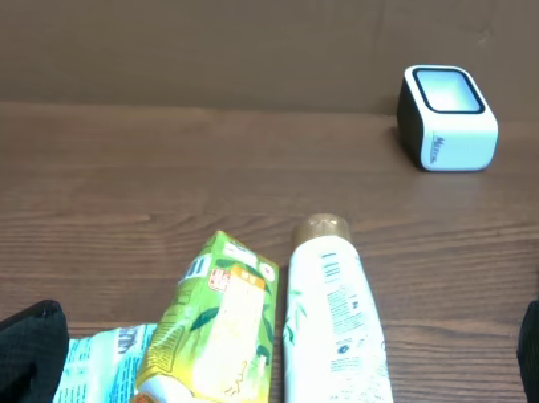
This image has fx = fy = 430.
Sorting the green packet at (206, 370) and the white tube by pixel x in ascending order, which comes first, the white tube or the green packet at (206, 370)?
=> The green packet.
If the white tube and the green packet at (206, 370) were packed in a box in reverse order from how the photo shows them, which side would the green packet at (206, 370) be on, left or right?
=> Right.
